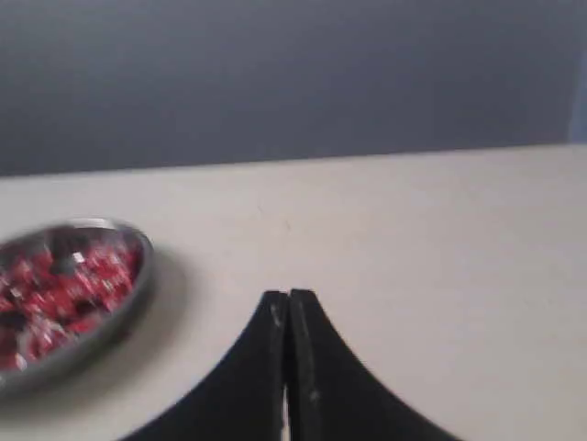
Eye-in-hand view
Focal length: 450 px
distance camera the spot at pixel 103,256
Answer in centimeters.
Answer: 49.2 centimeters
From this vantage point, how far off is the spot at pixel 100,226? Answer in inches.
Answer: 20.3 inches
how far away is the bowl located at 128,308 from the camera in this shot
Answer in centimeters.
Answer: 38.6 centimeters
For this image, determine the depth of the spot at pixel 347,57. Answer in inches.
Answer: 27.5 inches
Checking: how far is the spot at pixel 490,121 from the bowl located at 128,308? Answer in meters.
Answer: 0.626 meters
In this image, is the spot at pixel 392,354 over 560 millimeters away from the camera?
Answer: no
